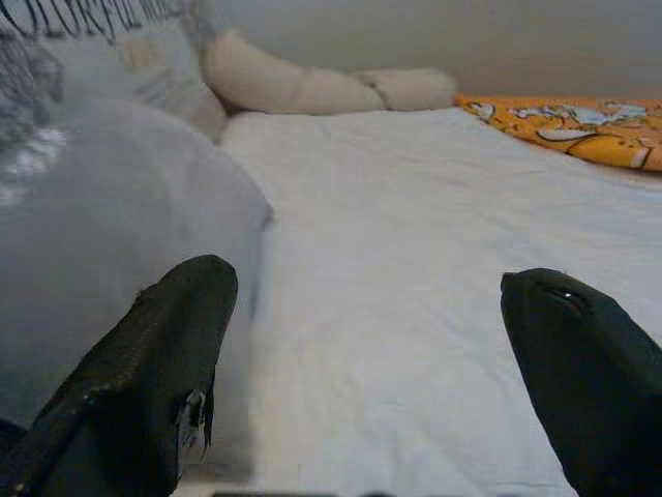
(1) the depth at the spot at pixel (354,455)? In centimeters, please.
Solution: 31.8 cm.
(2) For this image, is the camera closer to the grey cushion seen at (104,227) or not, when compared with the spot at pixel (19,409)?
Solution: nope
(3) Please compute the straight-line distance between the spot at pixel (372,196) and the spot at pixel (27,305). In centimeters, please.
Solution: ~54.3 cm
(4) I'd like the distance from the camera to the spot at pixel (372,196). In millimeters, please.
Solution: 708 mm or so.
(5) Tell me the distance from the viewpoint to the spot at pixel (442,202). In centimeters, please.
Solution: Close to 69.3 cm.
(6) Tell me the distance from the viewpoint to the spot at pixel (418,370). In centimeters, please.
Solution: About 37.8 cm from the camera.
